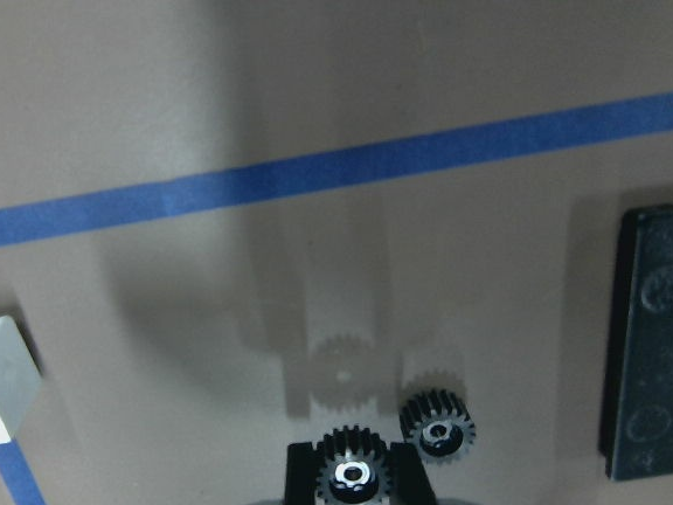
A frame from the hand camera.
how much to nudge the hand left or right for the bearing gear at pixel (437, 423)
right by 0.026 metres
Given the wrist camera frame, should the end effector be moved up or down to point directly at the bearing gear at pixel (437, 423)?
up
